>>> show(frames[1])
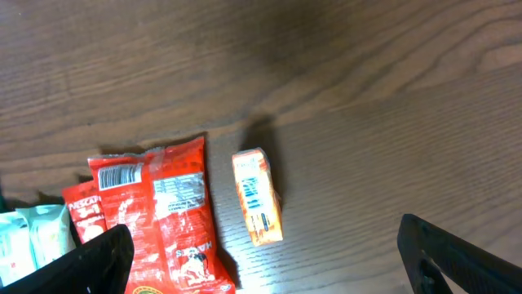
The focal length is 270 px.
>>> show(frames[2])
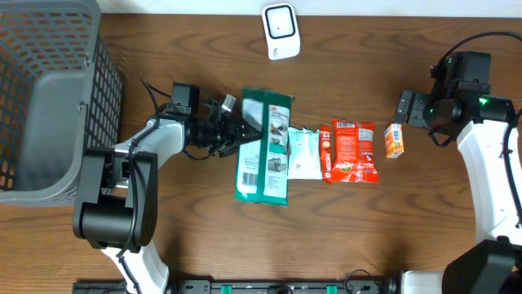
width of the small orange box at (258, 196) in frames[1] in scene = 2.9 centimetres.
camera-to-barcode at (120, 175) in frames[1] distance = 23.6 centimetres.
